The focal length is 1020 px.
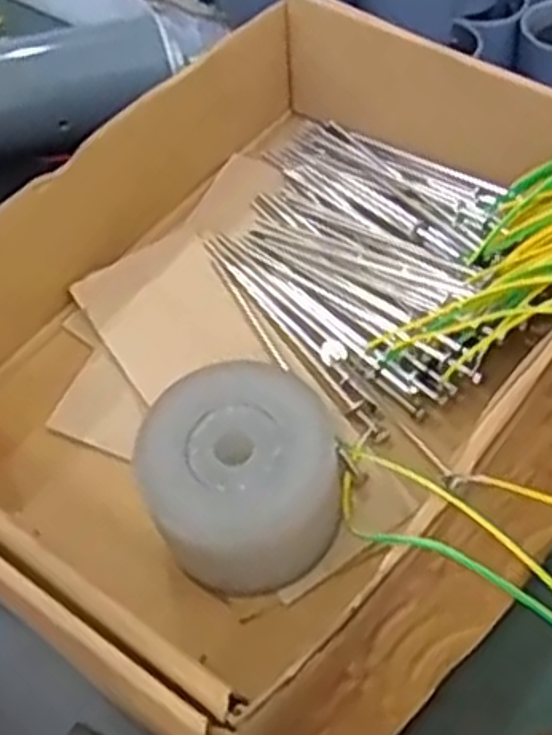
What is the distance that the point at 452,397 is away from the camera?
0.532 m

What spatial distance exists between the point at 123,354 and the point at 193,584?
137 mm

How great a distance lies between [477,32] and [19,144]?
1.178 feet

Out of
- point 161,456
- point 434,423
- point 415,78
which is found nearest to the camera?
point 161,456

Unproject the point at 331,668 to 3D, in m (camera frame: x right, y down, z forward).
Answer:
(0.025, 0.133, 0.468)

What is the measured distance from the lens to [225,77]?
62.0 cm

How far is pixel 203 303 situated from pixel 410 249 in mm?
122

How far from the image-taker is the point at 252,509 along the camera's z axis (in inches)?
17.56

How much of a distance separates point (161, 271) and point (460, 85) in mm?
203

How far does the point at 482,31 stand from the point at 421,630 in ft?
1.591

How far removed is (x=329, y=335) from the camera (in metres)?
0.551

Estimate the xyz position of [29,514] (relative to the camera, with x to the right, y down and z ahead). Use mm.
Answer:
(-120, 71, 517)

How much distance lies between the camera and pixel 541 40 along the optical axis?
76.2cm

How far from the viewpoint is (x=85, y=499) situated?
0.519m

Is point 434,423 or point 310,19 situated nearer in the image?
point 434,423

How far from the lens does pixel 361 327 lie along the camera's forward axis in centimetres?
55.0

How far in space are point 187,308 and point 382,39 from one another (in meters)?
0.194

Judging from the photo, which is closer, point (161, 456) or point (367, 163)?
point (161, 456)

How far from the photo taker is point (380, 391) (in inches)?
20.94

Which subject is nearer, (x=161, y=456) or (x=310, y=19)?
(x=161, y=456)

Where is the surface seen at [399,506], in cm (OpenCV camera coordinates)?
(6.0, 6.7, 49.8)

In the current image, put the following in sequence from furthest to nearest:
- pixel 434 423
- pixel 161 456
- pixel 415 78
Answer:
pixel 415 78 > pixel 434 423 > pixel 161 456

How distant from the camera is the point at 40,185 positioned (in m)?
0.555
